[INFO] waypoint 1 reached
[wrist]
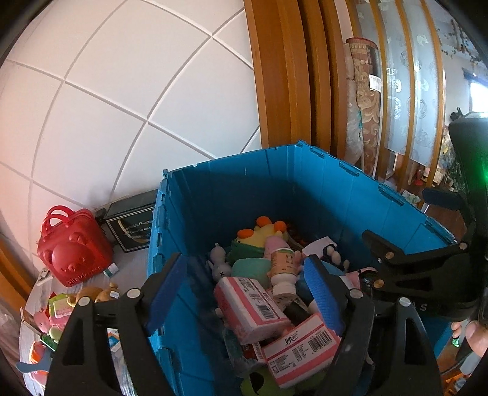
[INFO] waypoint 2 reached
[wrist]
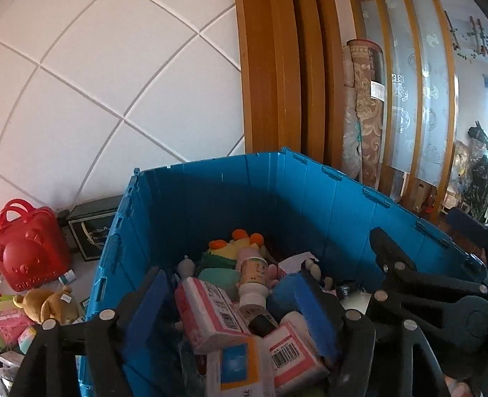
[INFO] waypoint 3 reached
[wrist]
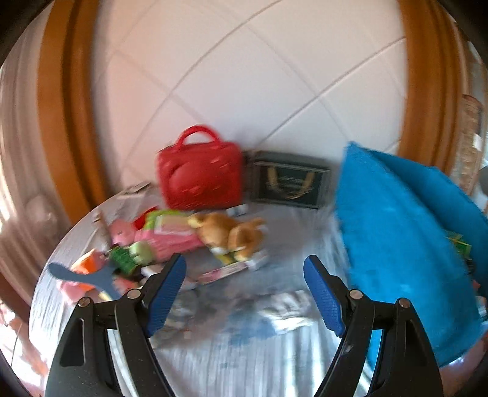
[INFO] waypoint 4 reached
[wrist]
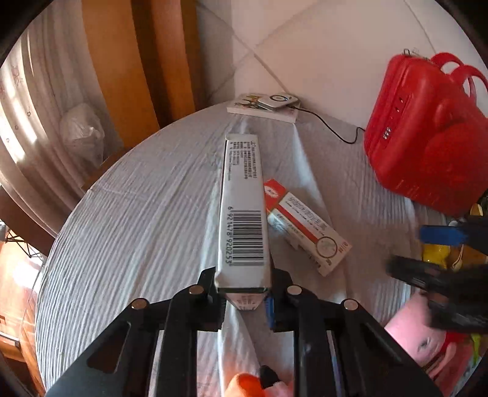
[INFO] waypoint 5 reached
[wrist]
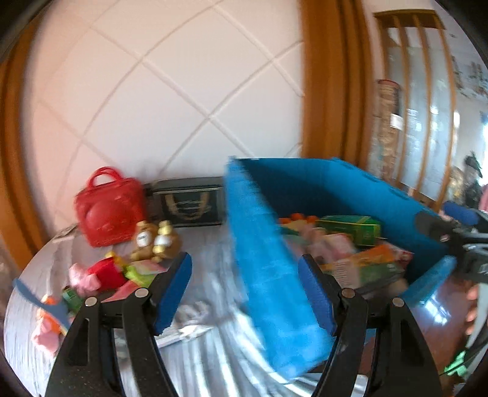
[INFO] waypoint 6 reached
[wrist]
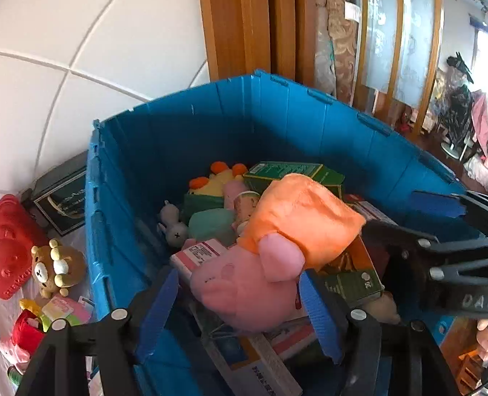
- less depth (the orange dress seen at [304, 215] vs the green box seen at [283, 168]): The orange dress.
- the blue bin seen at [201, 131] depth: 0.505 meters.
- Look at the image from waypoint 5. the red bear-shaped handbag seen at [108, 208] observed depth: 0.528 meters.
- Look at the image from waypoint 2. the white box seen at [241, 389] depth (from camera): 0.161 meters.
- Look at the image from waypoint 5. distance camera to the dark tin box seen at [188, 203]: 0.701 meters.
